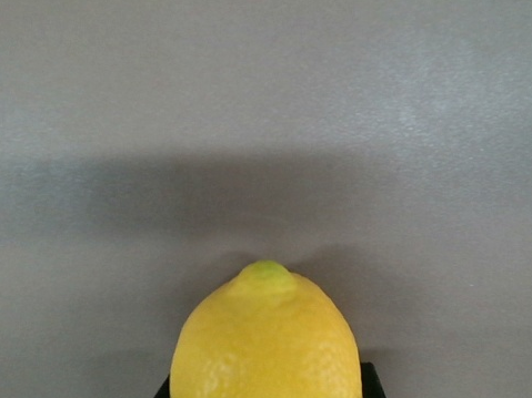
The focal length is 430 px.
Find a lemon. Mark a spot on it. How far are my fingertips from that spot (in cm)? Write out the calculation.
Where the fingertips would meet: pixel (274, 381), depth ~ 16.4 cm
Lemon: pixel (267, 376), depth ~ 11.1 cm
Forward = object depth - fingertip depth = 11.1 - 16.4 = -5.3 cm
Right of the fingertips ~ 0.2 cm
Down from the fingertips ~ -2.1 cm
Distance = sqrt(forward**2 + right**2 + down**2) = sqrt((-5.3)**2 + 0.2**2 + (-2.1)**2) = 5.7 cm
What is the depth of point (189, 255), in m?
0.159
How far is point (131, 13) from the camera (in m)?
0.146
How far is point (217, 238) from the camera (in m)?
0.158
